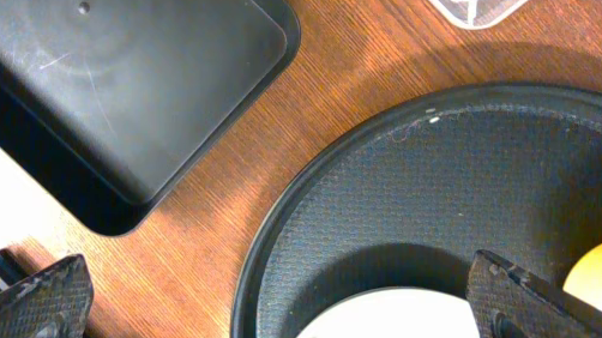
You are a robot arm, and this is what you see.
lateral offset of the black tray near 118,22 from the gripper fingers, in centimetres?
Left: 11.5 cm
lateral offset of the round tray near 506,169 from the gripper fingers, in centimetres?
Right: 15.2 cm
Suppose you drive the end effector forward by 9 cm. Would you still come up short of the round tray near 506,169? (yes/no)
Yes
